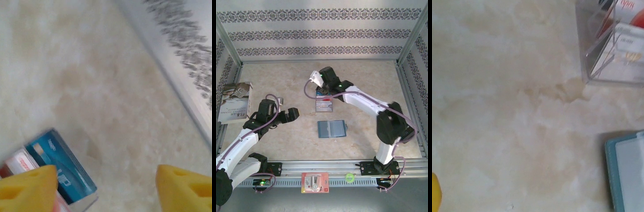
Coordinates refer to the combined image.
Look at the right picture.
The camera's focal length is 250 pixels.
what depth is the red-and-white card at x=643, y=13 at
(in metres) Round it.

About 0.26 metres.

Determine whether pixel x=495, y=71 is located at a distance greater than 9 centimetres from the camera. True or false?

True

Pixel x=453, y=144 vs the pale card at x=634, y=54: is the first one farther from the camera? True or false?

False

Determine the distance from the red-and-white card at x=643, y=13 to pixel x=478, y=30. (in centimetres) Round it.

approx 18 centimetres

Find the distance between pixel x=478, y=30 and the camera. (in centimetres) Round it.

Roughly 22 centimetres from the viewpoint.

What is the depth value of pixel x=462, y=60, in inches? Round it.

8 inches, roughly.

